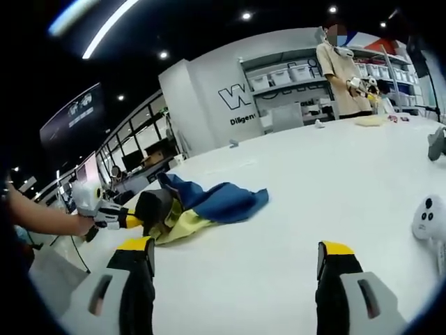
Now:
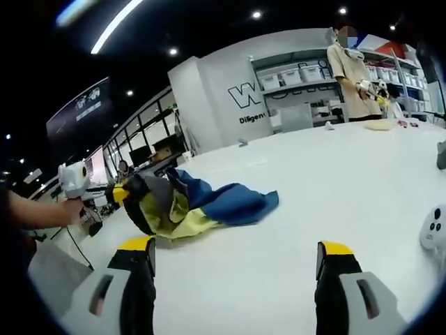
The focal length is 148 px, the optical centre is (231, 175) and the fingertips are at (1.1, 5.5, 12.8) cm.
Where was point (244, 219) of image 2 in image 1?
[236, 217]
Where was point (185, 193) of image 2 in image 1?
[177, 197]
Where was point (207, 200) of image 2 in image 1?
[199, 201]
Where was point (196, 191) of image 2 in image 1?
[188, 193]
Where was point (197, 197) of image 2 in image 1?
[189, 199]
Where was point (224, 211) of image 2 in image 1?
[215, 210]
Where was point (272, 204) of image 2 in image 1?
[262, 201]
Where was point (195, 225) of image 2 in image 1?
[188, 225]
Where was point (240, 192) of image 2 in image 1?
[230, 191]
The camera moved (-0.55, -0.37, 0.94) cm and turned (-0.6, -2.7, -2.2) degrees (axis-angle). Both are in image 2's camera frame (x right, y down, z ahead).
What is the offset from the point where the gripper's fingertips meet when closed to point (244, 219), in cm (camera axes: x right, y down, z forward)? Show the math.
In image 1: (236, 217)
Lens distortion: small
With the camera's turn undone = (236, 217) rotated by (0.6, 2.7, 2.2) degrees = (241, 216)
Shift in x = 241 - 244 = -3 px, too small to triangulate
Estimated depth ≈ 27.1 cm
Right of the camera ≈ 2.5 cm
Down from the camera ≈ 8.4 cm
Offset = (right, down, depth) - fingertips = (2.5, 8.4, 27.1) - (1.1, 5.5, 12.8) = (1.4, 2.9, 14.3) cm
Between the fingers? no
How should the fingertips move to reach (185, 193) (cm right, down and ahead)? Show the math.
In image 1: (177, 197)
Lens distortion: small
With the camera's turn undone = (177, 197) rotated by (0.6, 2.7, 2.2) degrees = (184, 193)
Shift in x = 184 - 185 = -1 px, too small to triangulate
Estimated depth ≈ 29.7 cm
Right of the camera ≈ -9.6 cm
Down from the camera ≈ 3.8 cm
Offset = (right, down, depth) - fingertips = (-9.6, 3.8, 29.7) - (1.1, 5.5, 12.8) = (-10.7, -1.7, 16.9) cm
Between the fingers? no
